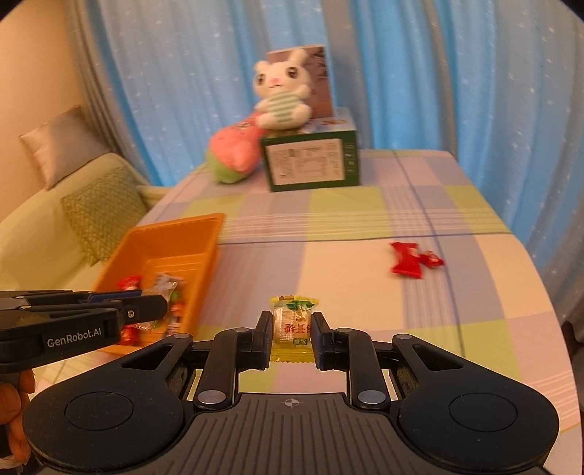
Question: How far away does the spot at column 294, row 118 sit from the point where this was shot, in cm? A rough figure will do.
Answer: 51 centimeters.

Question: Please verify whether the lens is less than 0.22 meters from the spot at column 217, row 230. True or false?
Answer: False.

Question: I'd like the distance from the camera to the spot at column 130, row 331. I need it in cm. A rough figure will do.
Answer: 34 centimeters.

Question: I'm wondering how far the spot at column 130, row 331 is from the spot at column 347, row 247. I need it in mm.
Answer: 362 millimeters.

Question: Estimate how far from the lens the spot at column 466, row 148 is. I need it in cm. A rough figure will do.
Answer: 67 centimeters.

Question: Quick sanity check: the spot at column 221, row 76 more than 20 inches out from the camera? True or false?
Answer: True.

